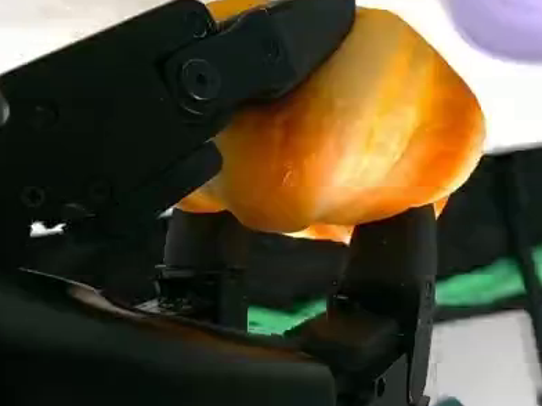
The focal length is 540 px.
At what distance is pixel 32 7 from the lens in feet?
0.748

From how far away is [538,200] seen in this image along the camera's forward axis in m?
0.734

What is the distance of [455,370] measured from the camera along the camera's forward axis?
1.945 metres

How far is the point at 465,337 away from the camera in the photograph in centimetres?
201.3

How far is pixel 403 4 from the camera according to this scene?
24.9cm

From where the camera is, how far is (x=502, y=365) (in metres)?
2.036

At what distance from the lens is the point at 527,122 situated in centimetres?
42.2

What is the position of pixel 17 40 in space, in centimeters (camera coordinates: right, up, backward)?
(-10.7, 6.9, -25.0)

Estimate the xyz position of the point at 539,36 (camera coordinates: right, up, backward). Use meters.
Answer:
(0.127, 0.079, -0.246)

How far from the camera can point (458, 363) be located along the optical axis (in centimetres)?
195.7

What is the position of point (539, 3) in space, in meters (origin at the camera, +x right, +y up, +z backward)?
(0.120, 0.090, -0.233)

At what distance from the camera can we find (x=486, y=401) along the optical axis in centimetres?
195.0
